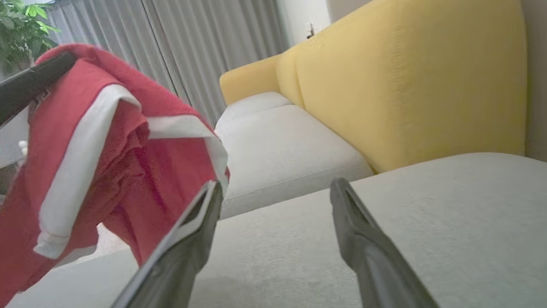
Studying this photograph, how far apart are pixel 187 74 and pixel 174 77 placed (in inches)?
6.48

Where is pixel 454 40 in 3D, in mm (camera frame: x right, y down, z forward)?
(344, -215, 523)

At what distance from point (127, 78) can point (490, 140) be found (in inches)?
27.11

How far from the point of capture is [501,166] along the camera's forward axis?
410mm

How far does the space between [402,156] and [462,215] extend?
31.4cm

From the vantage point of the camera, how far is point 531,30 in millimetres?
545

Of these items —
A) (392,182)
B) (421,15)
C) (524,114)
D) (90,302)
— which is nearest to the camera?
(90,302)

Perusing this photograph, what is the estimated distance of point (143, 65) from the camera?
343.4 centimetres

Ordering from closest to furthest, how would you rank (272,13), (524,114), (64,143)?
(64,143), (524,114), (272,13)

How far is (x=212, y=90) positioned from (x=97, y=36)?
4.885 ft

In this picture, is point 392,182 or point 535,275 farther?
point 392,182

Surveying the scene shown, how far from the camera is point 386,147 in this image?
0.645 meters

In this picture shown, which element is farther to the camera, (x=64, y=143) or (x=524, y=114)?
(x=524, y=114)

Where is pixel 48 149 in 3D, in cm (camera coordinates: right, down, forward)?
(-14.9, -0.3, 17.8)

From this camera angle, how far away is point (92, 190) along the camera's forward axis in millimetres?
201

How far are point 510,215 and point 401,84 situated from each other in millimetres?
337

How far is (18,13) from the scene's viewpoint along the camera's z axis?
8.308ft

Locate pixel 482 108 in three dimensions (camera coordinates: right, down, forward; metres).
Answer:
(0.430, -0.093, 0.561)

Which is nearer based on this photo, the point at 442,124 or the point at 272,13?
the point at 442,124

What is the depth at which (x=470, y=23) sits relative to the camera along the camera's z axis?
518 millimetres

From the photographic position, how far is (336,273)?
0.275 meters

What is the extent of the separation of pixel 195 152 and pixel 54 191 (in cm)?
9.7

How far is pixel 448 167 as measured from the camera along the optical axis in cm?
45.1
